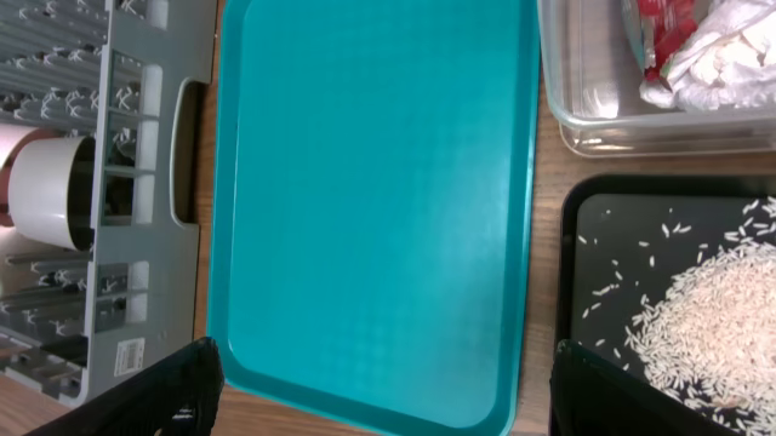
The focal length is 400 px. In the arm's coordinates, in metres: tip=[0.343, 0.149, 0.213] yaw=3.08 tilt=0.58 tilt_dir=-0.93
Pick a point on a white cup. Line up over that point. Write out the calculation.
White cup: pixel (50, 191)
Going straight down, the gripper lands at: (499, 265)
Gap right in the image ~ -0.377 m
Gap up in the image ~ 0.058 m
Image right, in the arm's axes = (cos(yaw), sin(yaw)) = (cos(3.08), sin(3.08)) = (-0.998, 0.062)
Image up, in the arm's axes = (-sin(yaw), cos(yaw)) = (-0.062, -0.998)
Move = gap right * image right + gap up * image up = -0.377 * (-0.998, 0.062) + 0.058 * (-0.062, -0.998) = (0.373, -0.081) m
Goal = tip + move = (0.343, 0.149) + (0.373, -0.081) = (0.716, 0.068) m
Distance to move = sqrt(0.373**2 + (-0.081)**2) = 0.382 m
Lined up already (within 0.02 m)? 0.382 >= 0.02, so no
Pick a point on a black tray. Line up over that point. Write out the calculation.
Black tray: pixel (701, 201)
Going straight down, the gripper lands at: (499, 265)
Gap right in the image ~ 0.123 m
Gap up in the image ~ 0.047 m
Image right, in the arm's axes = (cos(yaw), sin(yaw)) = (cos(3.08), sin(3.08)) = (-0.998, 0.062)
Image up, in the arm's axes = (-sin(yaw), cos(yaw)) = (-0.062, -0.998)
Move = gap right * image right + gap up * image up = 0.123 * (-0.998, 0.062) + 0.047 * (-0.062, -0.998) = (-0.126, -0.039) m
Goal = tip + move = (0.343, 0.149) + (-0.126, -0.039) = (0.217, 0.110) m
Distance to move = sqrt((-0.126)**2 + (-0.039)**2) = 0.132 m
Lined up already (within 0.02 m)? 0.132 >= 0.02, so no
